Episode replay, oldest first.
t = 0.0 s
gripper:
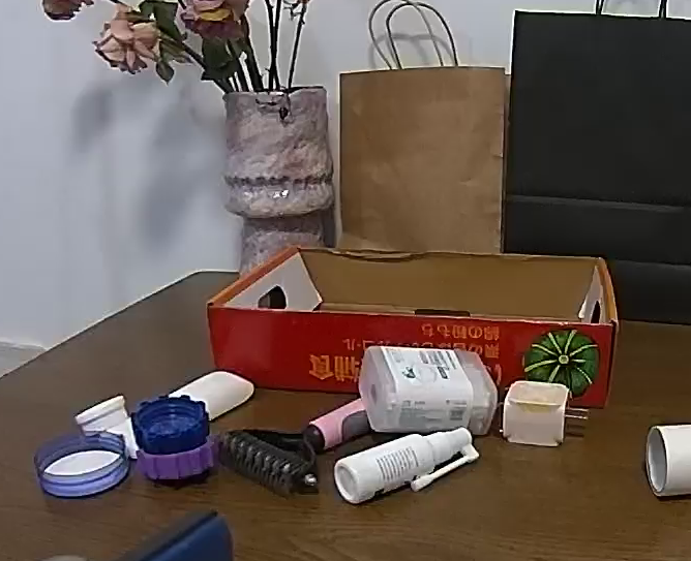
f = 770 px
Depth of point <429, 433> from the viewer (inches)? 21 inches
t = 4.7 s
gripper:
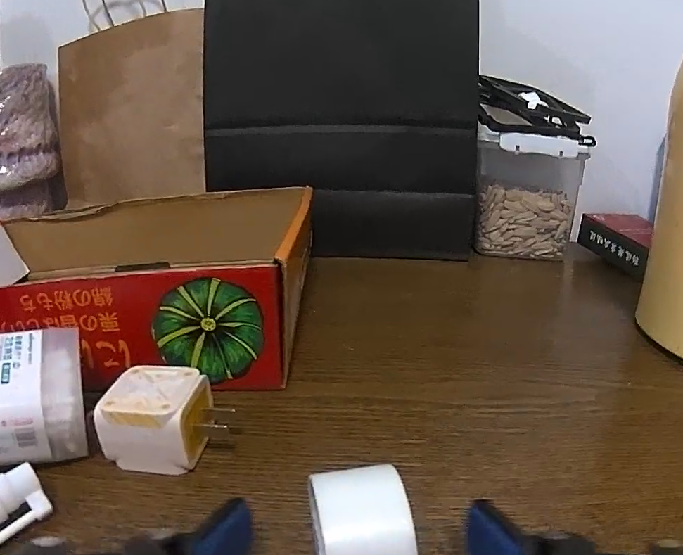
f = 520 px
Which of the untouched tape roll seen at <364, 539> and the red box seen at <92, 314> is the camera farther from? the red box
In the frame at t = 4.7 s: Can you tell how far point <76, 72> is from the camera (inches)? 21 inches
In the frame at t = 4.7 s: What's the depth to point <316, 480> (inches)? 6 inches
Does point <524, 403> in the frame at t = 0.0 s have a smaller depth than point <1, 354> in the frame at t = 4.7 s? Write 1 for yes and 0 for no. 0
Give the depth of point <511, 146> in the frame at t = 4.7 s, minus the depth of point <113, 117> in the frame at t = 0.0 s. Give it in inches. -25 inches
